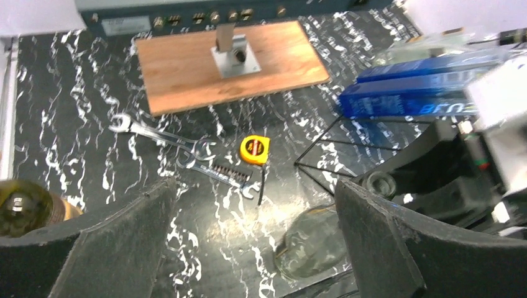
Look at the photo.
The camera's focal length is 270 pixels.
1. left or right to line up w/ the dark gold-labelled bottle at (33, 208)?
left
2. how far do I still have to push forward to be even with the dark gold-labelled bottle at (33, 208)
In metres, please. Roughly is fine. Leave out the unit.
0.05
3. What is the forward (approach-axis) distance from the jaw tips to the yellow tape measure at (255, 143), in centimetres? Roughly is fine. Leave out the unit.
29
